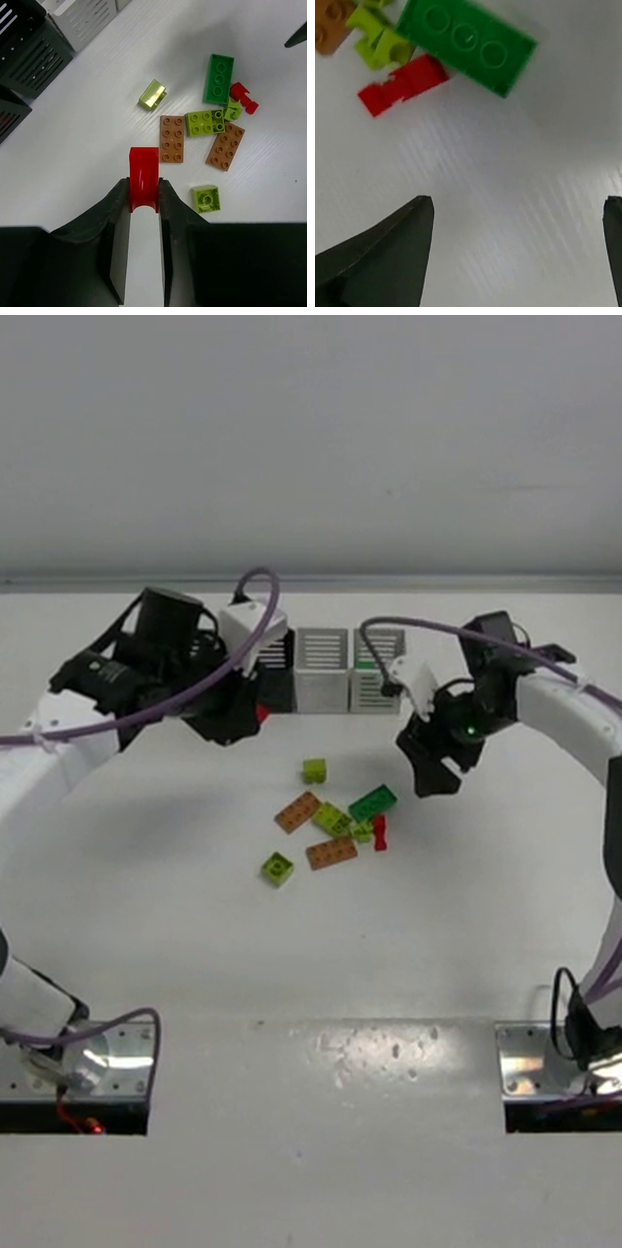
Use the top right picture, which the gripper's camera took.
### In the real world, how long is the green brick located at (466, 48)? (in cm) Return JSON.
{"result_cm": 6.3}

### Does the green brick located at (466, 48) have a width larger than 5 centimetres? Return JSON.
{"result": false}

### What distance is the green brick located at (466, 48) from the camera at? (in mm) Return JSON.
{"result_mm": 199}

